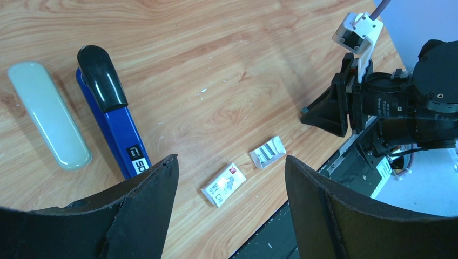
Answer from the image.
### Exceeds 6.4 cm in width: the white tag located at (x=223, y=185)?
no

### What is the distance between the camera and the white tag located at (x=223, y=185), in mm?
303 mm

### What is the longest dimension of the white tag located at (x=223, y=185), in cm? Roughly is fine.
6 cm

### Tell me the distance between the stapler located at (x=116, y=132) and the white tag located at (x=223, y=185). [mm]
144 mm

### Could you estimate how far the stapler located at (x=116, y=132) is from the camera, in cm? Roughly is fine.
23 cm

